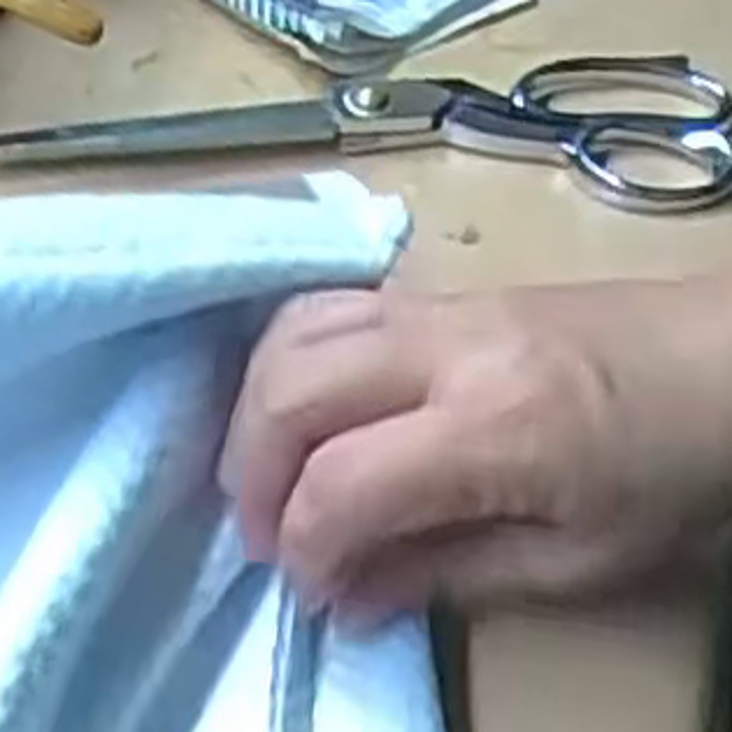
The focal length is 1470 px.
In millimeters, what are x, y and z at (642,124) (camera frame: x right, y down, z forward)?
(89, -78, 472)

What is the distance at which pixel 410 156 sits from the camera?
0.460 metres

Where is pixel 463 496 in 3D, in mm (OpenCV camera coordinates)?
(18, 24, 275)

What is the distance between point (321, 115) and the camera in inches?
18.03

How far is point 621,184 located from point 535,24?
10.2 cm

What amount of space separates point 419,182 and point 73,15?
120 mm

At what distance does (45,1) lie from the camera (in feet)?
1.294

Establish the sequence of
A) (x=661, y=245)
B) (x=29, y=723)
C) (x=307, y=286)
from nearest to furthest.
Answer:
1. (x=29, y=723)
2. (x=307, y=286)
3. (x=661, y=245)

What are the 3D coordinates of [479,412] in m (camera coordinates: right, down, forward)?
(0.021, 0.009, 0.275)

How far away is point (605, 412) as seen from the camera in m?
0.275

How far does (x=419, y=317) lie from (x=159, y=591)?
85 millimetres

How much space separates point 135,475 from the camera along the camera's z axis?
0.302 meters

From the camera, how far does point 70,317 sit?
0.955ft

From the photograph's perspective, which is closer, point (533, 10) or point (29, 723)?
point (29, 723)

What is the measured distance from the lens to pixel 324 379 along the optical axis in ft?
0.943

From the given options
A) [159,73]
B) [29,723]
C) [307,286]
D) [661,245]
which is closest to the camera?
[29,723]

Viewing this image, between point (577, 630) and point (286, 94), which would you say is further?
point (286, 94)

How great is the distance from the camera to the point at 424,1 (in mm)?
524

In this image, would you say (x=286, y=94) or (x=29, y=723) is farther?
(x=286, y=94)

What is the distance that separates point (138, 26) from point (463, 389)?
0.277m

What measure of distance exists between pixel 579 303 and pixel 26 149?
0.683 feet

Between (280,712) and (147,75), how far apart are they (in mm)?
269

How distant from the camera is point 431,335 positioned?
290mm
